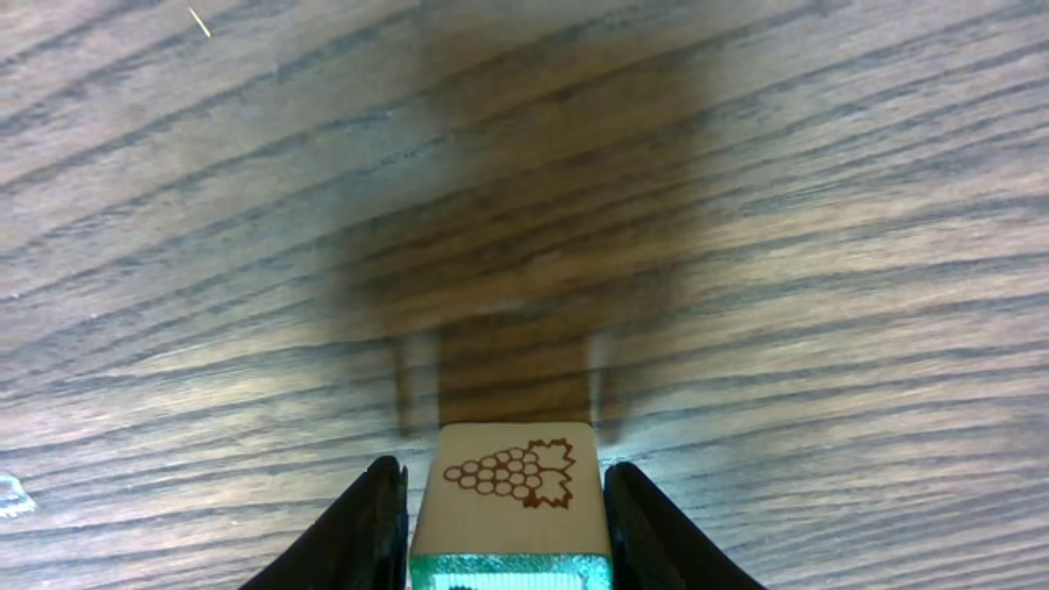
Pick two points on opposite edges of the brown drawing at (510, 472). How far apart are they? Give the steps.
True span: about 2.1 cm
Edges: (445, 472), (567, 472)
Span in the image = 567 - 445 = 122 px
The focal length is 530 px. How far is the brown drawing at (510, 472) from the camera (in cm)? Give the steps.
Depth = focal length * true span / span in the image = 530 * 2.1 / 122 = 9.1 cm
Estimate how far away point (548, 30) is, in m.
0.076
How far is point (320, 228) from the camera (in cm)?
8.9
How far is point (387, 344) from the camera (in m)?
0.097
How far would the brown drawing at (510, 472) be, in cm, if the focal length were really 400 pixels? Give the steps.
Depth = focal length * true span / span in the image = 400 * 2.1 / 122 = 6.9 cm
